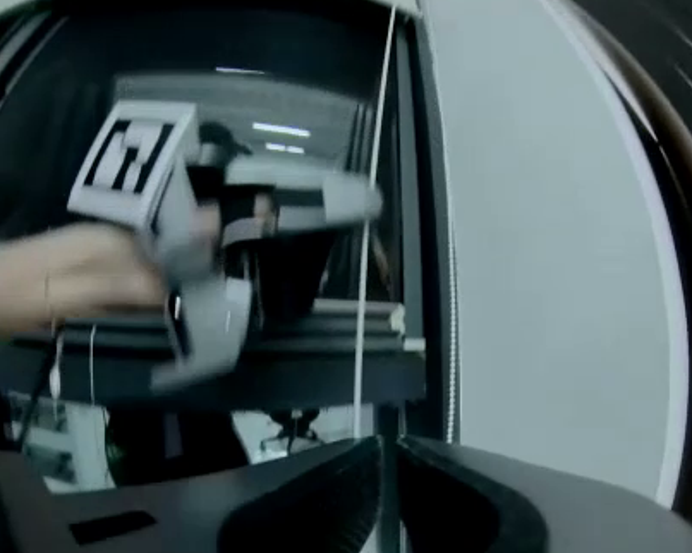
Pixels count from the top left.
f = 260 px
What depth does the camera see the point at column 316, row 170 at, in centimetres? -> 15.8 cm
What depth does the camera see the point at column 297, row 392 at, in centimetres? -> 30.1 cm
Find the real distance, not the image one, between the point at column 385, row 158 and the point at column 404, row 258. I need it in centimetres. -> 19.4 cm
Estimate the distance from the camera to the point at column 404, row 258. I need it in centimetres. -> 35.9 cm
Along the viewing direction, how far away is the point at column 400, row 358, in centimetres? -> 33.9 cm
